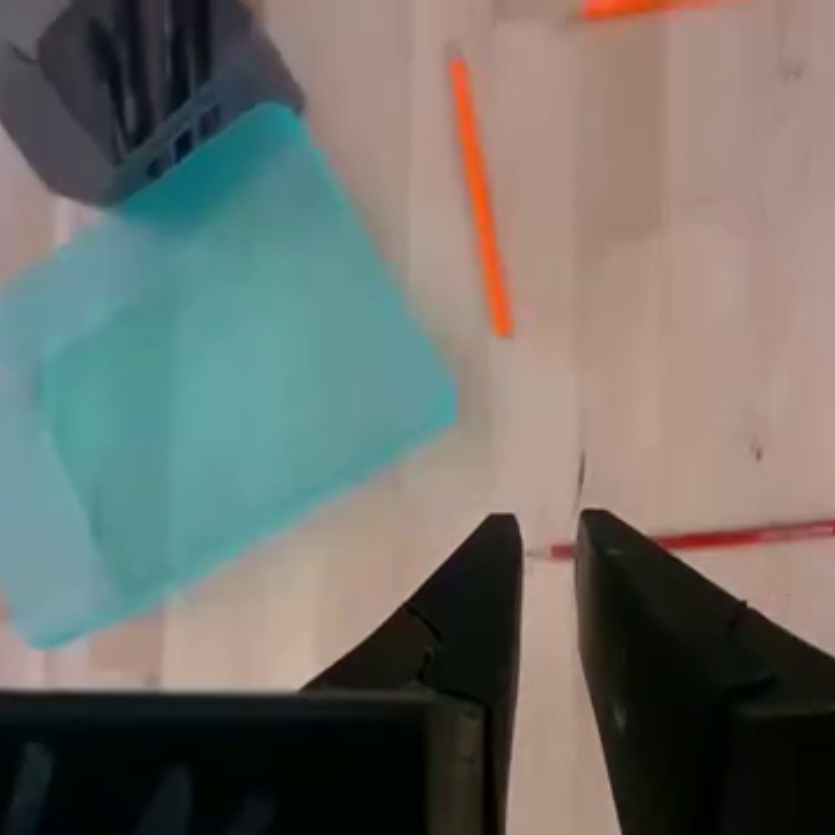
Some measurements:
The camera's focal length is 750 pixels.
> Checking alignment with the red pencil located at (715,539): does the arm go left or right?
right
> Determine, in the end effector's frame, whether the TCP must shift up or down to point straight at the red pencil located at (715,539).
down
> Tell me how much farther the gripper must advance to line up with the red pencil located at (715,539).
~0.242 m
